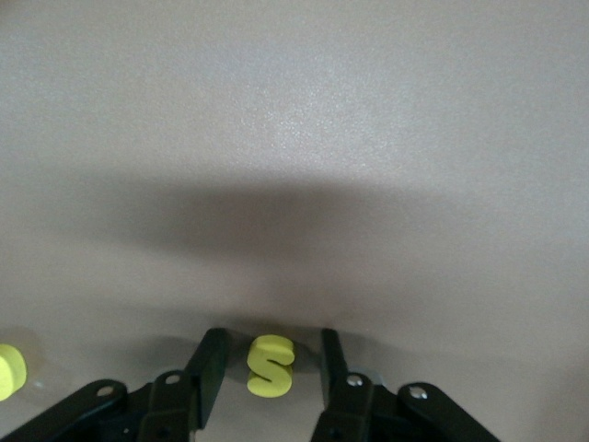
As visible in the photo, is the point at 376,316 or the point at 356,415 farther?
the point at 376,316

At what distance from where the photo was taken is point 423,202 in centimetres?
14.6

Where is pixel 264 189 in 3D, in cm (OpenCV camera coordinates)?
(-1.3, -1.4, 14.6)

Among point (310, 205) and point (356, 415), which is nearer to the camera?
point (356, 415)

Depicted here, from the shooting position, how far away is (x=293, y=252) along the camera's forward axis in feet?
0.49

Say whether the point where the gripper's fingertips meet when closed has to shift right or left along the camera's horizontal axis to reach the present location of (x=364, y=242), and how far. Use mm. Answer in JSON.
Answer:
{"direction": "right", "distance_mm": 39}

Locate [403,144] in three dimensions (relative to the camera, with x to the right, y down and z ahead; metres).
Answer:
(0.043, -0.032, 0.143)

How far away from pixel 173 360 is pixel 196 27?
0.459 ft

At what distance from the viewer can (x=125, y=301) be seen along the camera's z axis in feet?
0.51

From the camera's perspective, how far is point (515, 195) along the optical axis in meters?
0.15

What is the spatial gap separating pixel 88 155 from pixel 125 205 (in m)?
0.03

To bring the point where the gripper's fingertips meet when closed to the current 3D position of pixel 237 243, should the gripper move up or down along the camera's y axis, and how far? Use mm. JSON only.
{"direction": "up", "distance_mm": 51}

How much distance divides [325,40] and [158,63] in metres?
0.07

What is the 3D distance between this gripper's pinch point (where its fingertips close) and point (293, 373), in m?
0.01

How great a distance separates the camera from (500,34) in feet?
0.45

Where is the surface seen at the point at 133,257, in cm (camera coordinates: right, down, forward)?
(-6.9, 1.5, 15.1)

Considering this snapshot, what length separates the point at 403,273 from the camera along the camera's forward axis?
151 mm

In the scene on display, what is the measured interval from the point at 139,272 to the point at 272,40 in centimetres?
11.0

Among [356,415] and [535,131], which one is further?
[535,131]

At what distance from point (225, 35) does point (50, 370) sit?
0.16m

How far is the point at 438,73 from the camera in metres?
0.14

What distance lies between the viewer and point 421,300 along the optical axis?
5.99 inches

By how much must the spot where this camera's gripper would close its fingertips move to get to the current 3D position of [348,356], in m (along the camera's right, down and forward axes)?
(0.033, -0.001, -0.008)

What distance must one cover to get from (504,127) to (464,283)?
0.07m

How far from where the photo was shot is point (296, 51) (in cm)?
13.9
